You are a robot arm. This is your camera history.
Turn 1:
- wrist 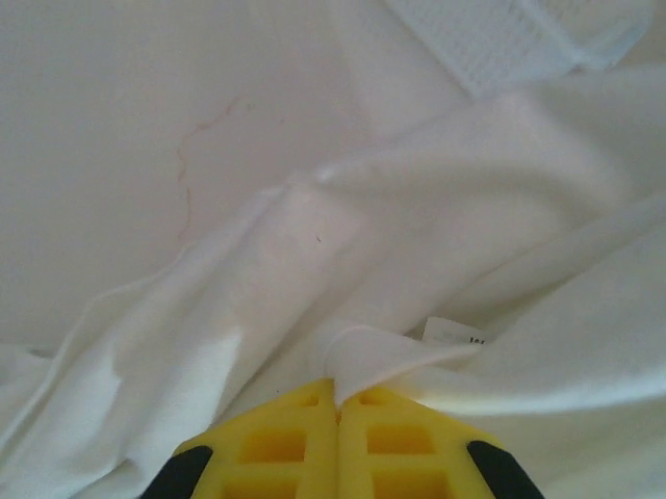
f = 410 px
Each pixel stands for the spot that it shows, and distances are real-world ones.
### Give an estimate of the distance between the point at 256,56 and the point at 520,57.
22.1 cm.

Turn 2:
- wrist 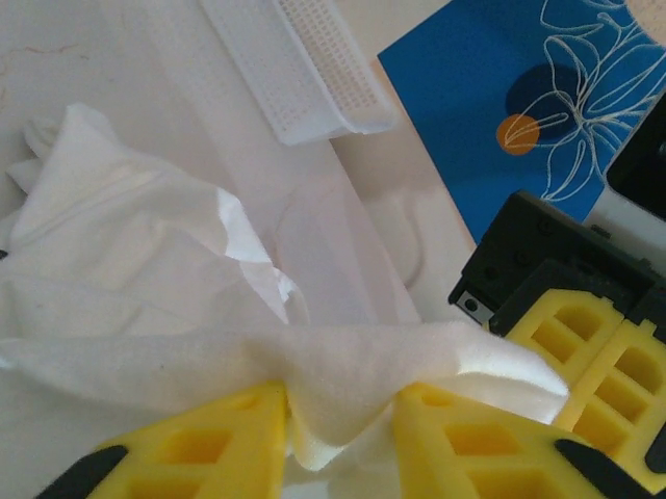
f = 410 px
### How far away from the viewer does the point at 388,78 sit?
68.0 cm.

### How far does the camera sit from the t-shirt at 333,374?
8.6 cm.

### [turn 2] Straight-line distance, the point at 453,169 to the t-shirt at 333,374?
64.1 cm.

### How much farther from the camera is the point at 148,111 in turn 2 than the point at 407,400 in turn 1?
28.7 cm.

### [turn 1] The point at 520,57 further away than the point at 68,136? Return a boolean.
True

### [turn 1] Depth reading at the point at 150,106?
25.0 cm.

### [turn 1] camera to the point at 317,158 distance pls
29.1 cm.

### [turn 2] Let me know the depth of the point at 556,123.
60.3 cm.

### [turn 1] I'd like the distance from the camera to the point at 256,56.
30.7 cm.

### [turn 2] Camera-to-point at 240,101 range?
50.7 cm.

